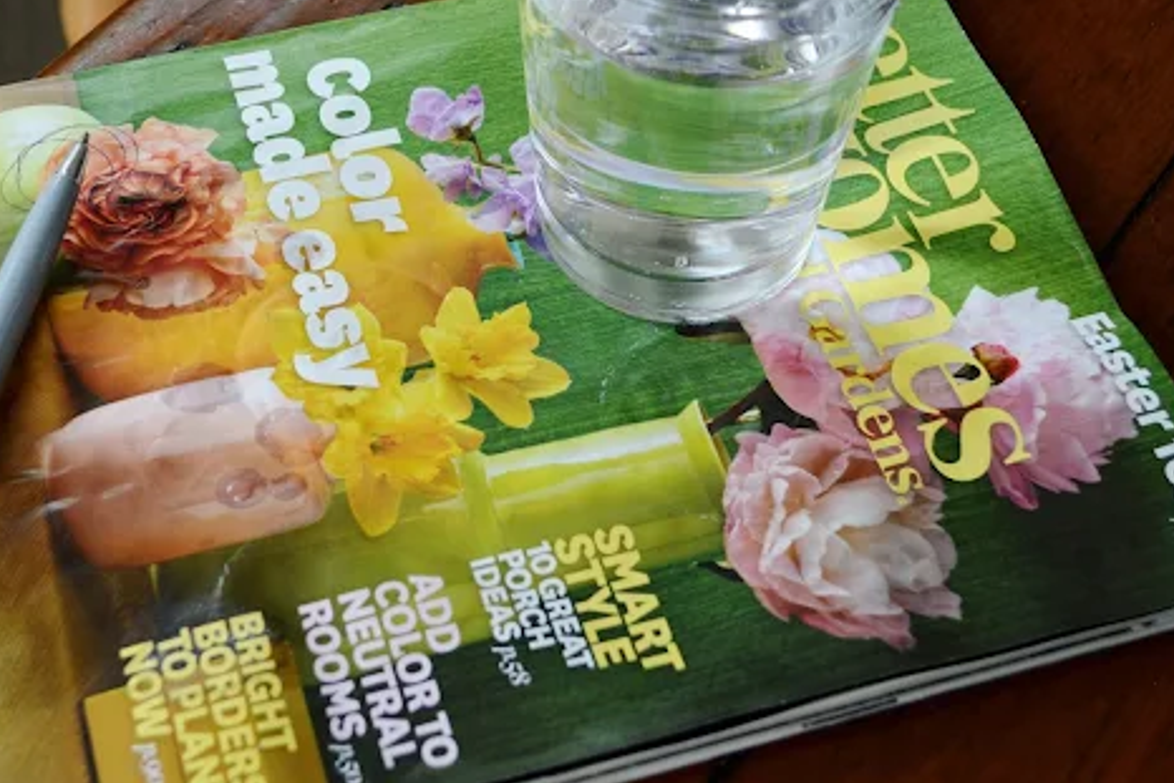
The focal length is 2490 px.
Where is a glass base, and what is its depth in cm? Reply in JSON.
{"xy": [666, 260], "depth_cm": 54.6}
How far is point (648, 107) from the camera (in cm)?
52.6
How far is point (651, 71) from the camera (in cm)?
52.3
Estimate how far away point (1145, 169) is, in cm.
57.7
